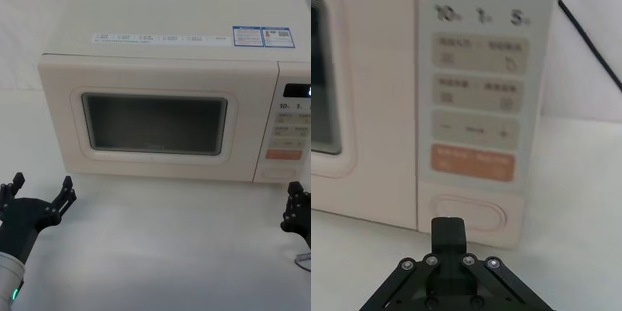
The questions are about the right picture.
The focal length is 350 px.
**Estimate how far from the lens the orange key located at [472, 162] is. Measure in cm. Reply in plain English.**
In this image, the depth of the orange key located at [472, 162] is roughly 24.2 centimeters.

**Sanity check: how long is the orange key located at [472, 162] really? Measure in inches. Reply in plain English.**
Along its longest axis, the orange key located at [472, 162] measures 2.3 inches.

